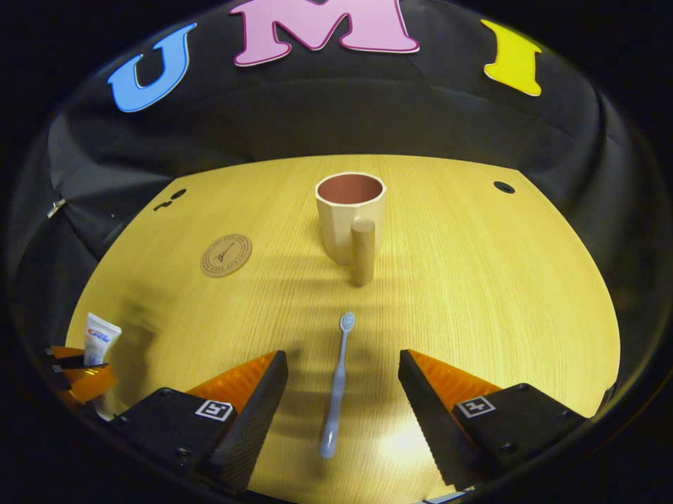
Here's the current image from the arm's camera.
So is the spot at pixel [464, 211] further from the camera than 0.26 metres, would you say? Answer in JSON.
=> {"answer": true}
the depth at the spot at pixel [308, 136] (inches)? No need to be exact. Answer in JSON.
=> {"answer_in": 19}
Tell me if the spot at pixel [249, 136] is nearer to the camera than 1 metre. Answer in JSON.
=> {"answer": true}
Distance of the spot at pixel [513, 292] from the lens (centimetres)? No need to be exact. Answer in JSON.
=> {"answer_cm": 22}
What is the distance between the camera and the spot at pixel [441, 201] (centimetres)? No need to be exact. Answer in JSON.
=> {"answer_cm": 36}
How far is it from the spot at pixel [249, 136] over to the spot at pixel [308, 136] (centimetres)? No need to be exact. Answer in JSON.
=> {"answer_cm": 15}
